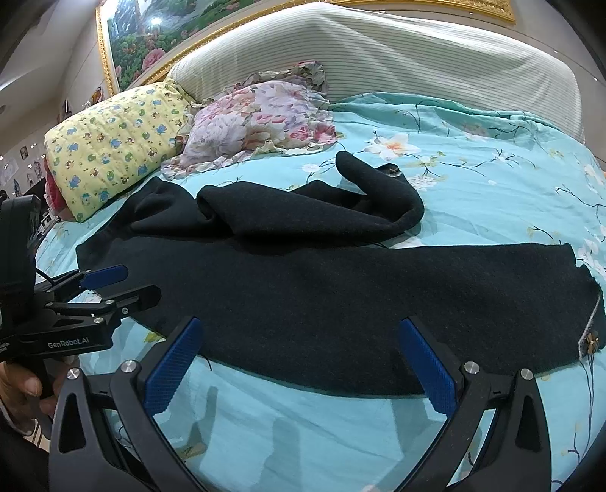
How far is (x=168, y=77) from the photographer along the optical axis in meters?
0.562

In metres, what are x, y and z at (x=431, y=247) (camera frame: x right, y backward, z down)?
(0.106, -0.168, -0.002)

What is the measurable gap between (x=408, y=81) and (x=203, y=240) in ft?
1.861

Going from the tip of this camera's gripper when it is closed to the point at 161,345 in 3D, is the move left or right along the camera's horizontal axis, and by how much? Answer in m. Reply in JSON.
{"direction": "left", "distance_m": 0.058}

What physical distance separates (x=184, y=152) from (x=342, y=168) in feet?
1.614

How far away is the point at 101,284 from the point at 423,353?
0.278 meters

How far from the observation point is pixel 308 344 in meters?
0.143

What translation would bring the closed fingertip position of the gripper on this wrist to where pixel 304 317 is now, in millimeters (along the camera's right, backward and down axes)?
(2, -31, 11)

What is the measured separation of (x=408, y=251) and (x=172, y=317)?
0.695ft

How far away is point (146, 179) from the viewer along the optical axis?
559 mm

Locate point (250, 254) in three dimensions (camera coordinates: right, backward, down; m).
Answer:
(-0.049, -0.228, 0.004)

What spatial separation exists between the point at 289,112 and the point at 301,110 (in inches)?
1.14

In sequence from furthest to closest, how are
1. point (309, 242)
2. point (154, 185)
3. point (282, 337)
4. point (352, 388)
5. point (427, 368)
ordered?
point (154, 185) > point (309, 242) > point (282, 337) > point (352, 388) > point (427, 368)

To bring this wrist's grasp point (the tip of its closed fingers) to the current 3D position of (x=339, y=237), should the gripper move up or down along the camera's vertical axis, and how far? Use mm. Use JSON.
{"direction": "up", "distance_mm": 48}

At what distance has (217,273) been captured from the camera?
0.708ft

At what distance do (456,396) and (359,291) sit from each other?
114 millimetres

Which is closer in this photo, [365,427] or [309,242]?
[365,427]

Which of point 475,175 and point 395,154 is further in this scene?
point 395,154

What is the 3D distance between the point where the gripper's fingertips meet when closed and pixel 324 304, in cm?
3.8

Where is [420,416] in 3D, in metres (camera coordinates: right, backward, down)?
(0.062, -0.085, 0.086)

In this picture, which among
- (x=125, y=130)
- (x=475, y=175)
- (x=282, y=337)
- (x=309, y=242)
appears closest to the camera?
(x=282, y=337)

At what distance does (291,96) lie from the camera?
46.6 cm

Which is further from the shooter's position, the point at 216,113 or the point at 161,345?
the point at 216,113

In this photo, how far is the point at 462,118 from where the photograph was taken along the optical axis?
1.196 feet

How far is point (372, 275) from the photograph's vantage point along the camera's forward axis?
0.171 metres

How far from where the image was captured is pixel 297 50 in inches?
16.92

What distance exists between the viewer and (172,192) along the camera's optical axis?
353 millimetres
